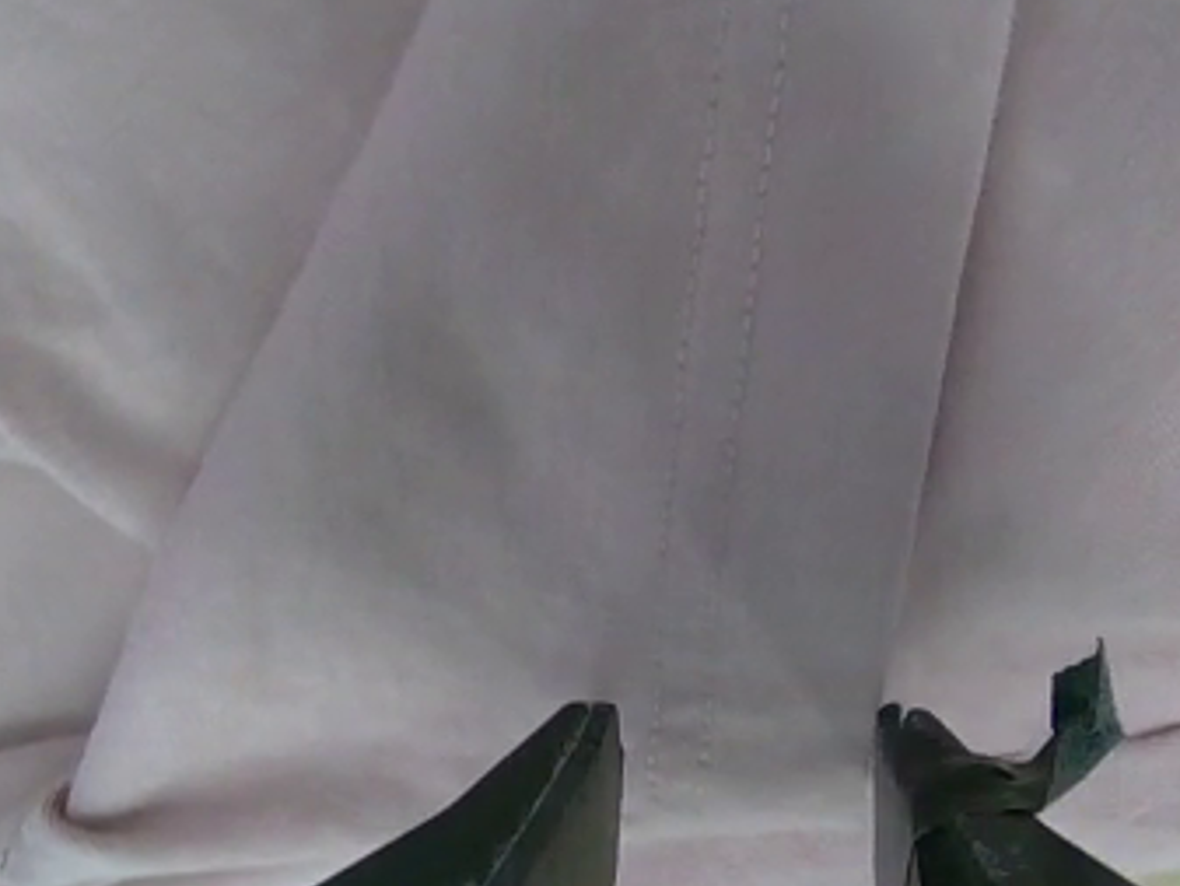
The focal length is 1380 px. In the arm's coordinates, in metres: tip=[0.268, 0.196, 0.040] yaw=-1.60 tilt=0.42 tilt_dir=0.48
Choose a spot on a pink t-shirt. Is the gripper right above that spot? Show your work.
Pink t-shirt: pixel (695, 204)
Where the gripper would land: (783, 652)
Offset right in the picture ≈ -0.011 m
Offset up in the picture ≈ 0.054 m
Picture right, in the arm's axes = (cos(yaw), sin(yaw)) = (cos(-1.60), sin(-1.60)) = (-0.029, -1.000)
Picture up, in the arm's axes = (-sin(yaw), cos(yaw)) = (1.000, -0.029)
Move = offset right · picture right + offset up · picture up = -0.011 · (-0.029, -1.000) + 0.054 · (1.000, -0.029) = (0.054, 0.009) m
Goal = tip + move = (0.268, 0.196) + (0.054, 0.009) = (0.322, 0.205) m
Length of the move = √(0.054² + 0.009²) = 0.055 m
Lined up (within 0.02 m)? 0.055 ≥ 0.02, so no
